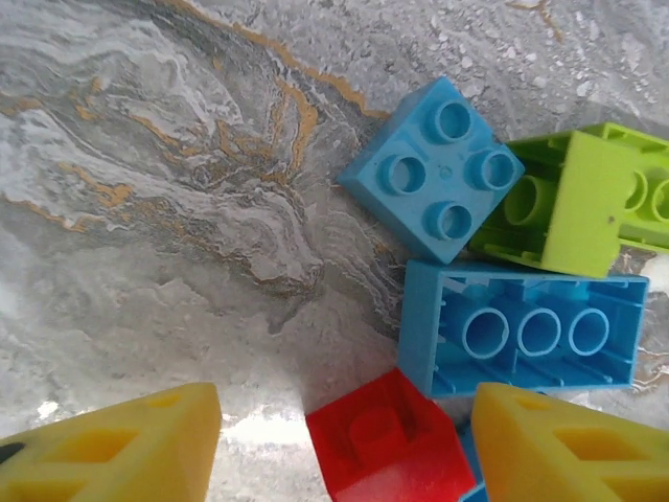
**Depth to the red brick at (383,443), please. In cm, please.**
The camera is 9.3 cm from the red brick at (383,443).

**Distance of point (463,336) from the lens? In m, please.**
I'd say 0.100 m.

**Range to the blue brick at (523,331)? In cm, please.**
Roughly 10.9 cm.

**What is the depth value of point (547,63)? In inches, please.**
Estimated at 4.7 in.

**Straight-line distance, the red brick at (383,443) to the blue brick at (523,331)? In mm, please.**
48 mm or so.

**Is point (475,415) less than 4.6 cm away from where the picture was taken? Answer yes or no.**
No

